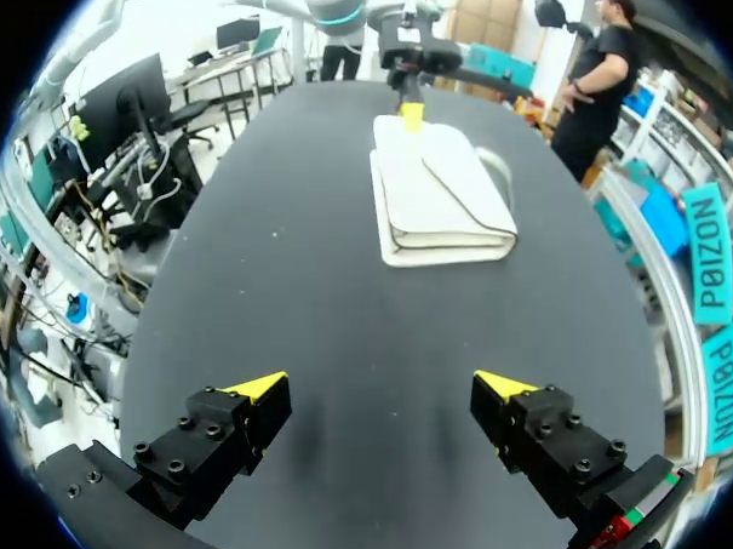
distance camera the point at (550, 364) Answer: 193 mm.
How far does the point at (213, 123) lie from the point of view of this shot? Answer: 2140 mm.
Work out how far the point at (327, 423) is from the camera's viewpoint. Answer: 168 mm.
